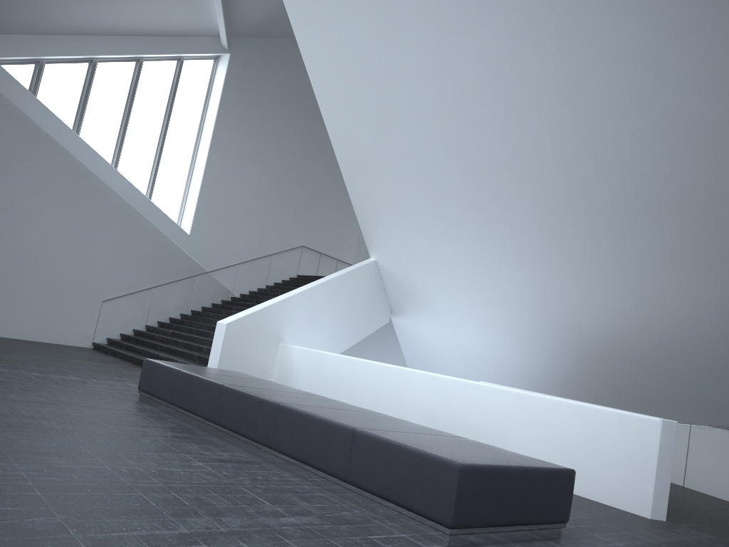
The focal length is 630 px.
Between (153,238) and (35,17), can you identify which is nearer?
(35,17)

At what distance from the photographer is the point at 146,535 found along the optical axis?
11.2 feet

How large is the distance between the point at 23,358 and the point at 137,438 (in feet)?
20.8

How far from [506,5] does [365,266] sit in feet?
29.5

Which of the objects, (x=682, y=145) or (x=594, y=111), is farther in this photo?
(x=594, y=111)

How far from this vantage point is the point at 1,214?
14544 millimetres

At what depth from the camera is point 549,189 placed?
9823 mm

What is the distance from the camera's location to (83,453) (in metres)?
5.02

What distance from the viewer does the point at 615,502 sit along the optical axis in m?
7.21

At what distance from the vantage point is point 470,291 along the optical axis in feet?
45.7

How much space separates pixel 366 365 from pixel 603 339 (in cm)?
422

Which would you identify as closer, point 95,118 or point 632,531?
point 632,531

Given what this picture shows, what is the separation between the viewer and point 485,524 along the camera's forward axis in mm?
4499

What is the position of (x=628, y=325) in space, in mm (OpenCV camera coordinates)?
(4351, 852, 10415)

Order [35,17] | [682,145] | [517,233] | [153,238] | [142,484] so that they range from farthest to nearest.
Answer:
[153,238] → [35,17] → [517,233] → [682,145] → [142,484]

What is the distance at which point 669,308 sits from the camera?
9428 millimetres

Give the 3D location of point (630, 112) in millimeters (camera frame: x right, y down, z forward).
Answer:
(3283, -1991, 7794)

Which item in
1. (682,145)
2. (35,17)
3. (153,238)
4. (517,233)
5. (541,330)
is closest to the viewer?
(682,145)

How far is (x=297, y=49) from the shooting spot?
73.1 ft

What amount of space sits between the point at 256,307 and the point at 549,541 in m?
8.49

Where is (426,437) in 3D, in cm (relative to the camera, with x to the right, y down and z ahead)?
(54, 143, 549)

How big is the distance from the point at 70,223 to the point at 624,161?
43.4 feet

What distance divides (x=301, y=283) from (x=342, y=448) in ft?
54.3
